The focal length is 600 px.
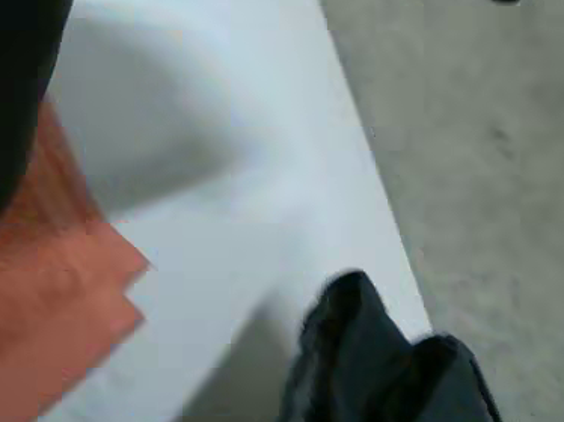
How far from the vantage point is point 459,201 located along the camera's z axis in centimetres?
50.7

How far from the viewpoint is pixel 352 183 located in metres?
0.449

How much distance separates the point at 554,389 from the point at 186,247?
425 mm

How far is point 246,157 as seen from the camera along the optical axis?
0.302m

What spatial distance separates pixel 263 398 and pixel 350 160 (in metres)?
0.248

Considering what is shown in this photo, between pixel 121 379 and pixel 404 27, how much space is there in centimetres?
39.2

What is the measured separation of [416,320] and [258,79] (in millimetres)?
265

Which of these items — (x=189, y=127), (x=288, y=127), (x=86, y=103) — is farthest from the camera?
(x=288, y=127)

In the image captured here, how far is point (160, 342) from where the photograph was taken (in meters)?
0.208

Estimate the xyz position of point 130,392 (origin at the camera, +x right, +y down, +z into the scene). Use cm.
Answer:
(-4.7, 5.7, 19.1)

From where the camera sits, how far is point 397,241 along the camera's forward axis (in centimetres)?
51.6

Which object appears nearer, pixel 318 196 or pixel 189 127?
pixel 189 127

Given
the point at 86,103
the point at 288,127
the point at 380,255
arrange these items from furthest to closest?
1. the point at 380,255
2. the point at 288,127
3. the point at 86,103

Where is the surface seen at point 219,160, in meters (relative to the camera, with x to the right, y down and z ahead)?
(-0.028, -0.023, 0.276)

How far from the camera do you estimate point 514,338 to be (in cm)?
52.0

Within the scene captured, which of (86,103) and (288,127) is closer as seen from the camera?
(86,103)

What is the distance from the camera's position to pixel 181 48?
0.274 m

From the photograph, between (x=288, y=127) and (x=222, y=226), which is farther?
(x=288, y=127)

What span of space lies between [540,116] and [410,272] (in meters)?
0.174

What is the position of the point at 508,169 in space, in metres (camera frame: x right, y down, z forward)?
(0.190, -0.035, 0.484)

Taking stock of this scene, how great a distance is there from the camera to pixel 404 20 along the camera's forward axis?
485mm

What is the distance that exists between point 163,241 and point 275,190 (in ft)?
0.350

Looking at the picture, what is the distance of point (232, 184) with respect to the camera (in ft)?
0.923
